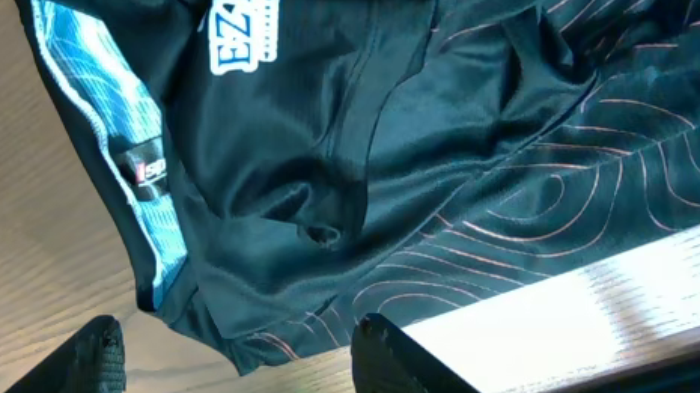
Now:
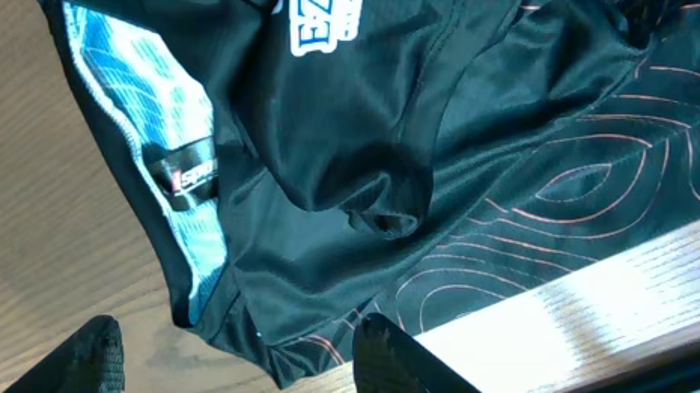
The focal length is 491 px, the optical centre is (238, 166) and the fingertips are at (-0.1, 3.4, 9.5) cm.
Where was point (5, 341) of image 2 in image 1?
[38, 302]
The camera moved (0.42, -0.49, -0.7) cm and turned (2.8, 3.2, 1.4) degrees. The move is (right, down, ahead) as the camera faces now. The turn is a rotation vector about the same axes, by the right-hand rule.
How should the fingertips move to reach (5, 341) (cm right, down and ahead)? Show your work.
Same point in image 1: (38, 302)
Lens distortion: small
Without the rotation = (38, 302) rotated by (-2.8, -3.2, -1.4) degrees = (6, 337)
Shift in y = 337 - 341 = -4 px, too small to triangulate
Depth by eye: about 29.5 cm
Right of the camera: about -14.2 cm
Down from the camera: about 10.6 cm
From the fingertips = (right, down, depth) - fingertips = (-14.2, 10.6, 29.5) - (-0.1, 3.4, 9.5) = (-14.1, 7.2, 20.0) cm
Would closing now pinch that exact spot? no
